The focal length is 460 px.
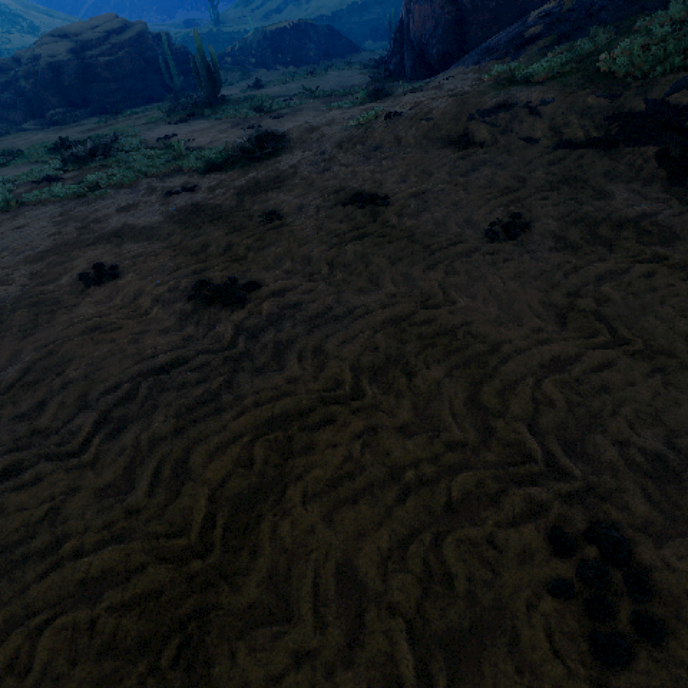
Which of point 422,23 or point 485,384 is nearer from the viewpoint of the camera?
point 485,384

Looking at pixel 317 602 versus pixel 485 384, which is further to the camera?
pixel 485 384

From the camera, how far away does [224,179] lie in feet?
31.4

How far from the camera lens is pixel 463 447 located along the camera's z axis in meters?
2.74

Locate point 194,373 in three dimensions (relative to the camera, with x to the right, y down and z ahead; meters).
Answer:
(-1.23, 0.25, 3.83)

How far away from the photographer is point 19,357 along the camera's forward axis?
461 centimetres

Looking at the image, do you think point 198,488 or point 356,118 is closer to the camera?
point 198,488

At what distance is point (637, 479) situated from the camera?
2.36 m

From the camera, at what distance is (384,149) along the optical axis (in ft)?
27.8

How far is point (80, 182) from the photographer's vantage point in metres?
11.9

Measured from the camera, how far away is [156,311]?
4.92 metres

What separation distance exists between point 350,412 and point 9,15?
9612 cm

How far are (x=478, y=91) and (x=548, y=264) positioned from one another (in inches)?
236

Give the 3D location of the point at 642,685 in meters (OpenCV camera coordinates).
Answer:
(1.14, 1.30, 1.63)

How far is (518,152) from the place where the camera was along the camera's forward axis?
685 centimetres

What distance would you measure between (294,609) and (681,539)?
185 cm

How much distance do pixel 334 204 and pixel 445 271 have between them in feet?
9.34

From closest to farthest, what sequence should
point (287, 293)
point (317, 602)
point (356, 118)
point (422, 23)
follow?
point (317, 602)
point (287, 293)
point (356, 118)
point (422, 23)

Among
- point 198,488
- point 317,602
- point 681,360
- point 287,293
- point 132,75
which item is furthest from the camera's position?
point 132,75

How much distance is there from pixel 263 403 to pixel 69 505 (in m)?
1.35

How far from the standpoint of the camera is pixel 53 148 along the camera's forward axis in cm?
1731

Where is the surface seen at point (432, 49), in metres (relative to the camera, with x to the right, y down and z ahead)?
(3.55, -11.65, 18.73)

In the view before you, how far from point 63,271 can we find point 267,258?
3039 millimetres
